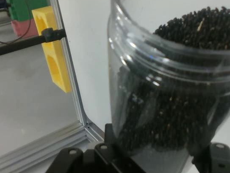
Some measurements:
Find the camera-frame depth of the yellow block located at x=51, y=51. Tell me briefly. Looks like 90.4 cm.
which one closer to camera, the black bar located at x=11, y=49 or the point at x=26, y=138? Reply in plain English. The black bar located at x=11, y=49, by the look of it.
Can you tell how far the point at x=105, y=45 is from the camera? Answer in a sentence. It's 52.7 cm away.
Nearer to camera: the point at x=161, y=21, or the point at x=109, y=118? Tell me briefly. The point at x=161, y=21.
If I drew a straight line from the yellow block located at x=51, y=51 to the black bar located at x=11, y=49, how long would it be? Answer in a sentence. My estimate is 23.1 cm.
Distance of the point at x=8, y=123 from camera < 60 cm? no
